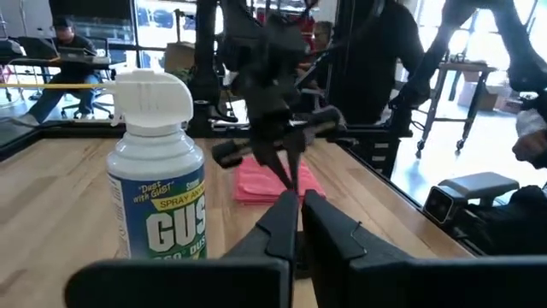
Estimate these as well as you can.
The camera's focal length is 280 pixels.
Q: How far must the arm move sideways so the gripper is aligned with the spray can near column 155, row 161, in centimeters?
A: Left: 9.2 centimeters
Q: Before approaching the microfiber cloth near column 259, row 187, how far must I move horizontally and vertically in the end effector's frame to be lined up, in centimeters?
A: Left: 3.6 centimeters / down: 14.0 centimeters
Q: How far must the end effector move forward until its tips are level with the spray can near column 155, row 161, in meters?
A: 0.078 meters
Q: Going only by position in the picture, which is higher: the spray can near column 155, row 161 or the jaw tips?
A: The spray can near column 155, row 161
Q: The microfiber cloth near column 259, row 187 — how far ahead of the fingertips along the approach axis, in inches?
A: 11.7 inches
